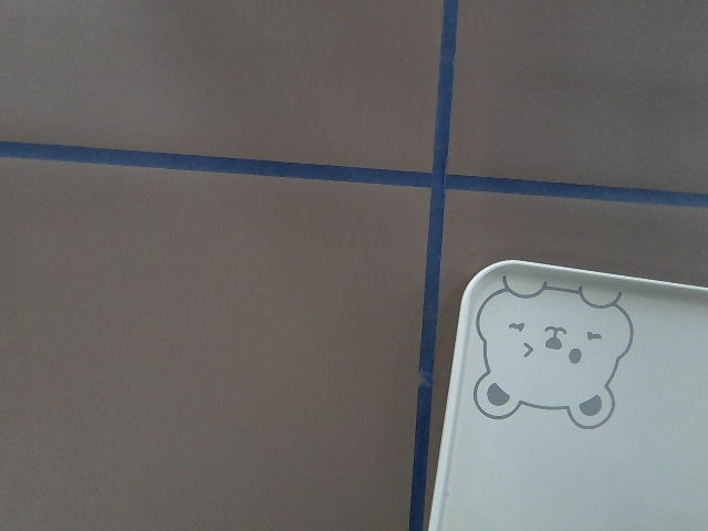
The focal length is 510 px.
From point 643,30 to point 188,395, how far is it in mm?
400

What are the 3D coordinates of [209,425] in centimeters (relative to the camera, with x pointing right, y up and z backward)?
(-9.7, -10.5, -34.3)

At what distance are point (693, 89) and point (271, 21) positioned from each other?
0.974ft

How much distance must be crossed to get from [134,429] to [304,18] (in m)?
0.29

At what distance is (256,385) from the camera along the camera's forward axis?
0.34 metres

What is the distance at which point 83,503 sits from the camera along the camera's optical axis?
0.34 meters

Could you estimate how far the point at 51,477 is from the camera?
336 mm

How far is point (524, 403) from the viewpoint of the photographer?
14.05 inches

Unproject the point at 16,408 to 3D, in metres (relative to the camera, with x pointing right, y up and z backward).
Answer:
(-0.220, -0.091, -0.333)

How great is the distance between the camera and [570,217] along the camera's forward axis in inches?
14.10

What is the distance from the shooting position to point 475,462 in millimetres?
354

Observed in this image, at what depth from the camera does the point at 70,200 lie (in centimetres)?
33.1

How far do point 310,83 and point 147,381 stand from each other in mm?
224

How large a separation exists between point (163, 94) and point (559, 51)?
0.27 meters

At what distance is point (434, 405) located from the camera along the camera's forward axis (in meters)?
0.35

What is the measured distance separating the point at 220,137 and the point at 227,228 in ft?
0.20

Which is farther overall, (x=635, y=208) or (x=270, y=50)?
(x=635, y=208)

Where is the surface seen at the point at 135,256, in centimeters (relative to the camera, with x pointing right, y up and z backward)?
(-14.3, 0.8, -33.6)

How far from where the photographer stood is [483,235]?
1.160ft
